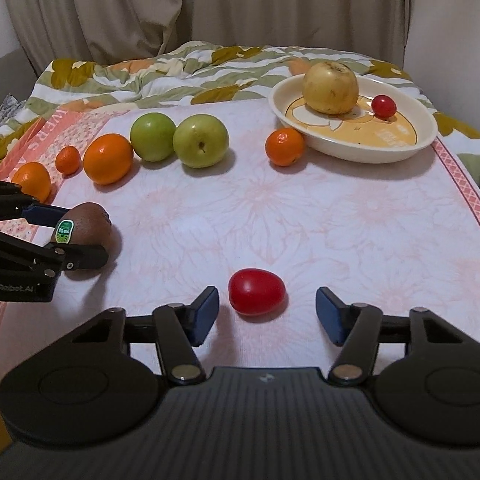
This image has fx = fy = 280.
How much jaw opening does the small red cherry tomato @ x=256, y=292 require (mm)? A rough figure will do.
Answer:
35
